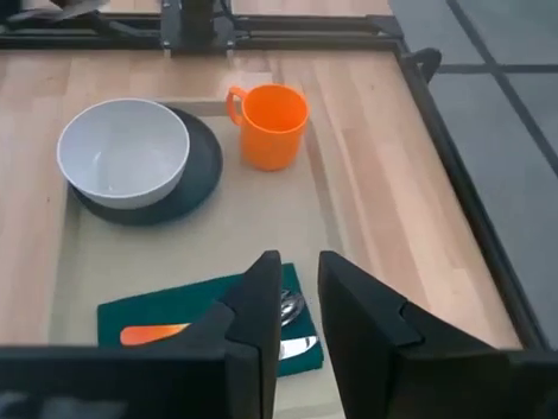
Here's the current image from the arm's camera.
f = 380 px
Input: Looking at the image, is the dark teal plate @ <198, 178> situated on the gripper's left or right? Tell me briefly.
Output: My answer: left.
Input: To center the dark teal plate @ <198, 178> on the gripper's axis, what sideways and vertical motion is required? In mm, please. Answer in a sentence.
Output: Move 95 mm to the left and 82 mm down.
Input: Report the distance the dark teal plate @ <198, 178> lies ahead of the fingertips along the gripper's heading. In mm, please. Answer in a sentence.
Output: That'd be 393 mm.
